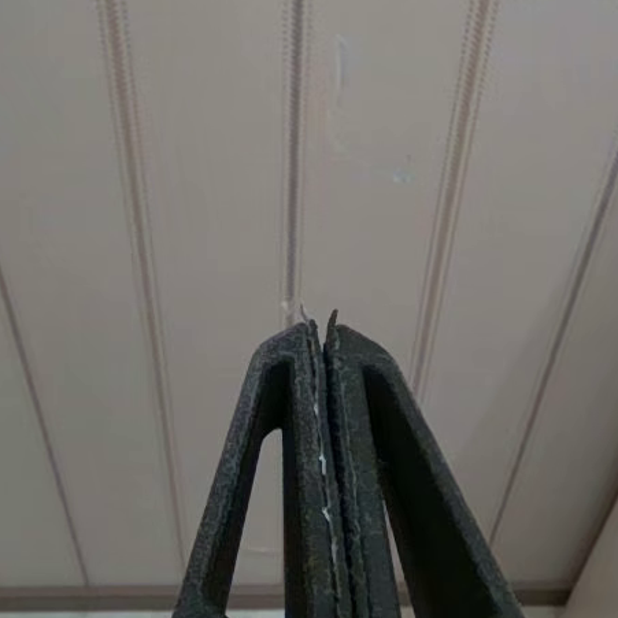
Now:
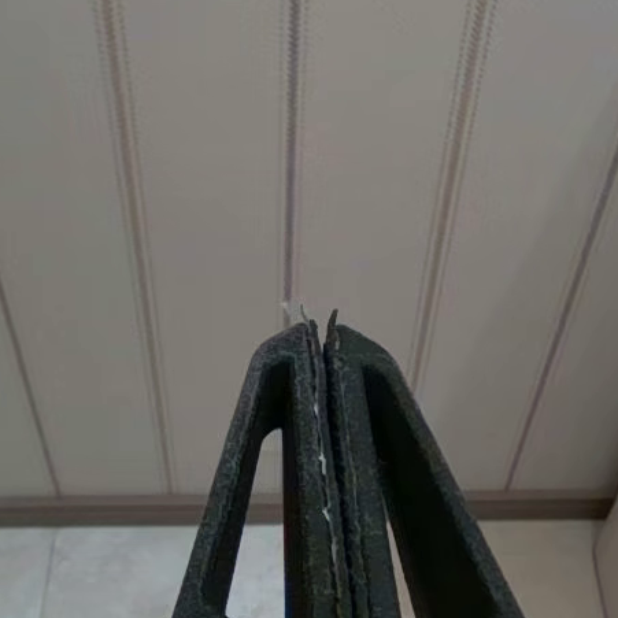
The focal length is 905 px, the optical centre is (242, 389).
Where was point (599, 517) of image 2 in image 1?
[559, 604]
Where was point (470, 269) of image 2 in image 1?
[440, 421]
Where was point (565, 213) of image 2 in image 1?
[517, 382]
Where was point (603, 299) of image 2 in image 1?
[552, 443]
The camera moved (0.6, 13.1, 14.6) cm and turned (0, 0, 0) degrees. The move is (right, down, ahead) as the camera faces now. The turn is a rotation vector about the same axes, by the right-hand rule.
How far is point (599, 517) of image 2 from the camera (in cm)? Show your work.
Same point in image 1: (559, 604)
Lens distortion: small
Corrected for the turn = (559, 604) rotated by (0, 0, 0) degrees = (559, 604)
Disparity in y = 604 - 517 = 87 px
Pixels from centre = 604 - 389 = 215 px
Depth = (focal length · move down - pixels from centre · move ahead) / disparity = (905 · 13.1 - 215 · 14.6) / 87 = (11855.5 - 3139) / 87 = 8716.5 / 87 = 100.2 cm
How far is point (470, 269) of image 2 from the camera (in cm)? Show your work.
Same point in image 1: (440, 421)
Lens distortion: small
Corrected for the turn = (440, 421) rotated by (0, 0, 0) degrees = (440, 421)
Disparity in y = 421 - 269 = 152 px
Pixels from centre = 421 - 389 = 32 px
Depth = (focal length · move down - pixels from centre · move ahead) / disparity = (905 · 13.1 - 32 · 14.6) / 152 = (11855.5 - 467.2) / 152 = 11388.3 / 152 = 74.9 cm
